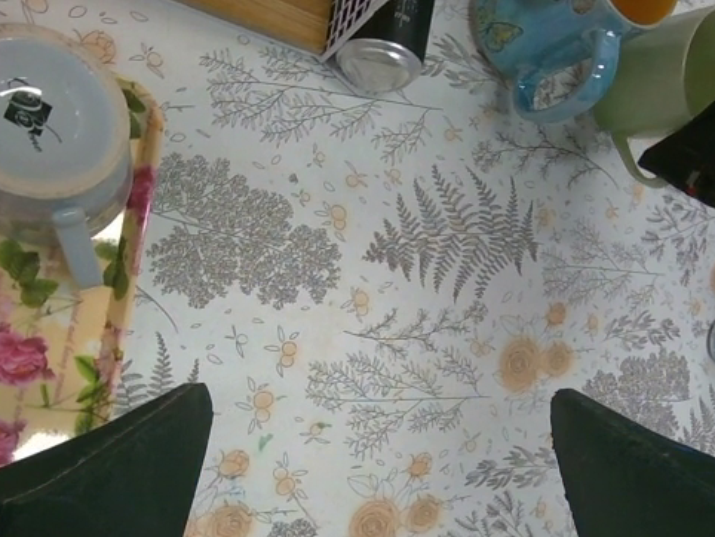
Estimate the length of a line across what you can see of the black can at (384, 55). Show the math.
Actual size ≈ 6.8 cm
Opposite edges: (354, 86), (434, 6)
Size in pixels = √((434 − 354)² + (86 − 6)²) = 113 px
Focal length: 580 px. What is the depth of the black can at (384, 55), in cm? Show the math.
Depth = focal length × actual size / size in pixels = 580 × 6.8 / 113 = 34.9 cm
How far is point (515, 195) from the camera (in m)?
0.458
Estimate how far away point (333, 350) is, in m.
0.394
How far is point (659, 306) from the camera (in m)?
0.551
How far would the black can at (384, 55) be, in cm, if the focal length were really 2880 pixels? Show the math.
Depth = focal length × actual size / size in pixels = 2880 × 6.8 / 113 = 173.3 cm
